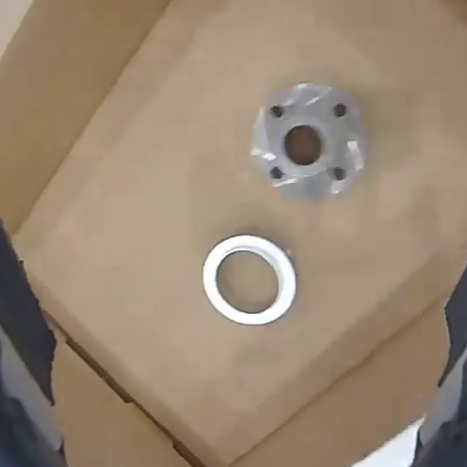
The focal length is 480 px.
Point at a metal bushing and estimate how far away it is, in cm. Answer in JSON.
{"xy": [309, 131], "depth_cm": 21.8}
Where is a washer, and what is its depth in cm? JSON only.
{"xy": [242, 244], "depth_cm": 24.6}
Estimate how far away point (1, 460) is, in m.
0.068
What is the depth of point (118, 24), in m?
0.235
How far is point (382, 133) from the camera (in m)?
0.223
